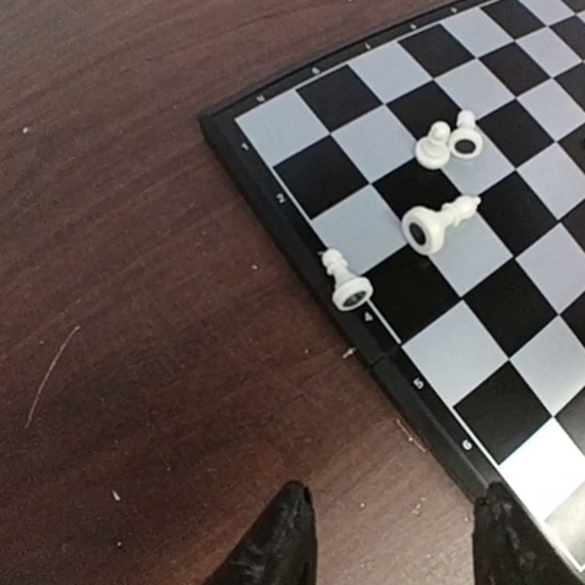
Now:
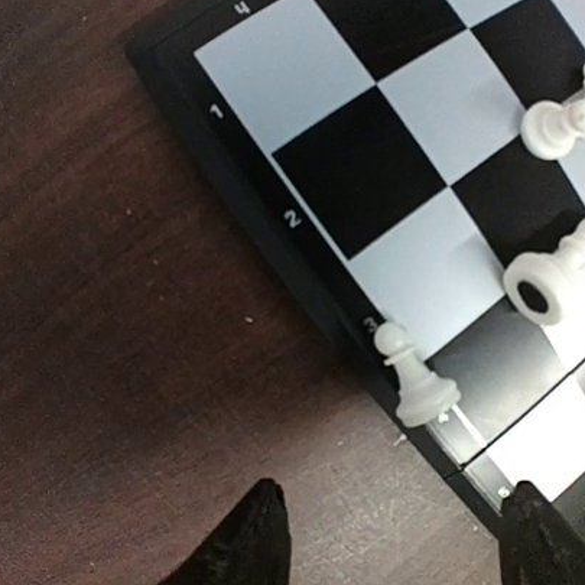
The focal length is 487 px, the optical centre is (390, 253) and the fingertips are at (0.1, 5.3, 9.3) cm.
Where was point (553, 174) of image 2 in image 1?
[438, 177]
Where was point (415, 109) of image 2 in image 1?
[352, 145]
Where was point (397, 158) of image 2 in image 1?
[341, 170]
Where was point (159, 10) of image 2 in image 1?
[216, 103]
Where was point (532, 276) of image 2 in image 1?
[416, 218]
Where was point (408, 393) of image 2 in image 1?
[338, 284]
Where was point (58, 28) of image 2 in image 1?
[159, 110]
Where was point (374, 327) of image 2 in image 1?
[323, 254]
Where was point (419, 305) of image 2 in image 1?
[353, 246]
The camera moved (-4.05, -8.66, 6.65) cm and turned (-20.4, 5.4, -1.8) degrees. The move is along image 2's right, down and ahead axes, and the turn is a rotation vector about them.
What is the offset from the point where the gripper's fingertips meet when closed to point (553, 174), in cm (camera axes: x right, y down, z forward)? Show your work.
Same point in image 1: (438, 177)
Lens distortion: small
Corrected for the turn = (438, 177) rotated by (20.4, -5.4, 1.8) degrees = (400, -18)
Parallax in y = -18 - 174 = -192 px
Pixels from centre = -18 - 253 = -271 px
Depth = (focal length * move down - pixels from centre * move ahead) / parallax = (487 * (-8.66) - (-271) * 6.65) / (-192) = (-4217.42 - (-1802.15)) / (-192) = -2415.27 / (-192) = 12.6 cm
Right of the camera: about 4.4 cm
Down from the camera: about -2.2 cm
From the fingertips = (right, down, depth) - fingertips = (4.4, -2.2, 12.6) - (0.1, 5.3, 9.3) = (4.3, -7.5, 3.3) cm
Between the fingers? no
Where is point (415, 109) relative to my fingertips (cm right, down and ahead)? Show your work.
Same point in image 1: (352, 145)
Lens distortion: small
Corrected for the turn = (352, 145) rotated by (20.4, -5.4, 1.8) degrees = (302, -67)
Parallax in y = -67 - 109 = -176 px
Pixels from centre = -67 - 253 = -320 px
Depth = (focal length * move down - pixels from centre * move ahead) / parallax = (487 * (-8.66) - (-320) * 6.65) / (-176) = (-4217.42 - (-2128)) / (-176) = -2089.42 / (-176) = 11.9 cm
Right of the camera = (x - centre x) * depth / focal length = (415 - 390) * 11.9 / 487 = 0.6 cm
Down from the camera = (y - centre y) * depth / focal length = (109 - 253) * 11.9 / 487 = -3.5 cm
From the fingertips = (right, down, depth) - fingertips = (0.6, -3.5, 11.9) - (0.1, 5.3, 9.3) = (0.5, -8.8, 2.6) cm
Between the fingers? no
